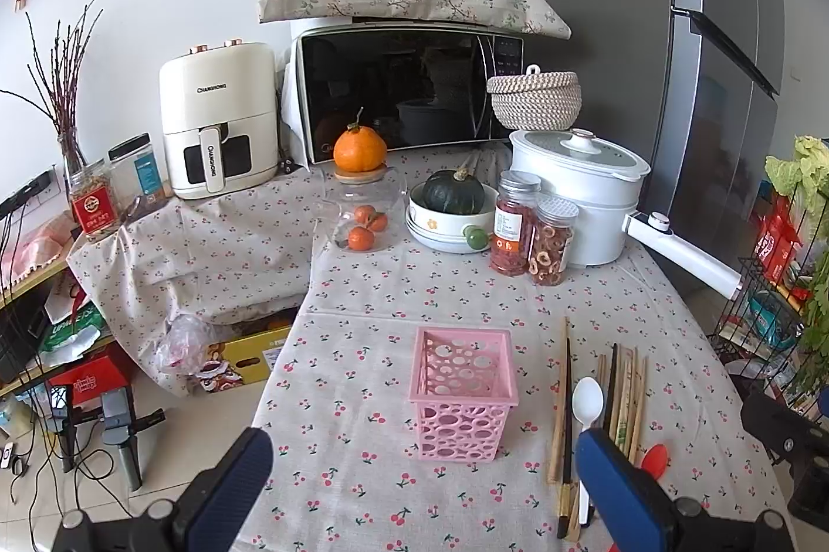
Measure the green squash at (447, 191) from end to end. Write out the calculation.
Real span ≈ 9.6 cm
Opposite edges: (422, 191), (484, 191)
Span in the image = 484 − 422 = 62 px
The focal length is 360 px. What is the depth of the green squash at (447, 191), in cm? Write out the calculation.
Depth = focal length × real span ÷ span in the image = 360 × 9.6 ÷ 62 = 55.7 cm
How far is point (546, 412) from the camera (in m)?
0.346
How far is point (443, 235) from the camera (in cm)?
52.3
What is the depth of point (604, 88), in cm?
59.2
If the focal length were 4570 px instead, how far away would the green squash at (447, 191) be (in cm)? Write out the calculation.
Depth = focal length × real span ÷ span in the image = 4570 × 9.6 ÷ 62 = 707.6 cm
